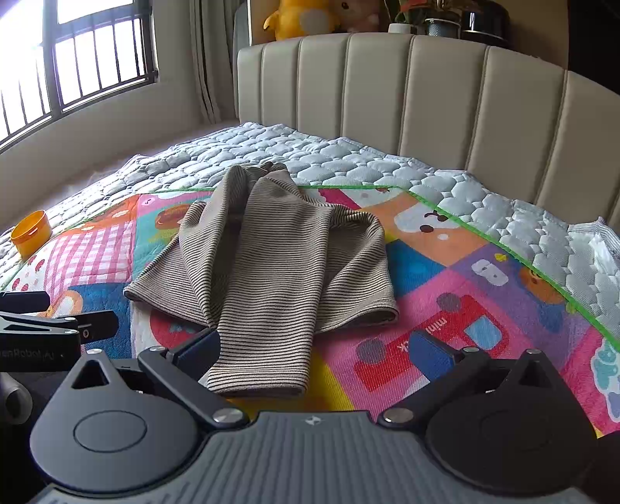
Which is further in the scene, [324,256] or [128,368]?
[324,256]

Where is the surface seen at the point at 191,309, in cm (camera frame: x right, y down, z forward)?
(-14.1, 5.3, 31.1)

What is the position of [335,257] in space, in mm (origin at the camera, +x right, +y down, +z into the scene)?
(28, -7, 365)

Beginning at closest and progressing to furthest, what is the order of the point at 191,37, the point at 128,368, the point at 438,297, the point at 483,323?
the point at 128,368, the point at 483,323, the point at 438,297, the point at 191,37

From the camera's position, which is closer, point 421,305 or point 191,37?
point 421,305

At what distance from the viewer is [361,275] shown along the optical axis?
13.39 inches

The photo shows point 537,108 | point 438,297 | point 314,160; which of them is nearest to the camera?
point 438,297

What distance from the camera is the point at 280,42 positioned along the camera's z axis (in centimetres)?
77.6

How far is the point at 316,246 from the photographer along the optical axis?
0.36m

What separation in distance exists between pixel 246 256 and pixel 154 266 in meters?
0.14

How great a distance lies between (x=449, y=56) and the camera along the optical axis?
47.1 centimetres

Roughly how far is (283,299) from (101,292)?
0.866ft

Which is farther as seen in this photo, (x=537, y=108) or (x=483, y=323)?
(x=537, y=108)

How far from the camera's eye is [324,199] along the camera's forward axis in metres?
0.51

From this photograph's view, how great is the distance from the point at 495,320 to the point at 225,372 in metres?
0.28

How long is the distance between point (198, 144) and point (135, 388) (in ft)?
3.11

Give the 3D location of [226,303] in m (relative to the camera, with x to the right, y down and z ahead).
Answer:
(-0.092, 0.043, 0.294)

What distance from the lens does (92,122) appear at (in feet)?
3.82

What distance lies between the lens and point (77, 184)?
3.522 ft

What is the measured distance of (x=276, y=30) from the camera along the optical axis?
89.3 centimetres

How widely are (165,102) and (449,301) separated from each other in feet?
6.23

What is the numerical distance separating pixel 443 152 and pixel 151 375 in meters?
0.71

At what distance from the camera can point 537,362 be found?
6.9 centimetres
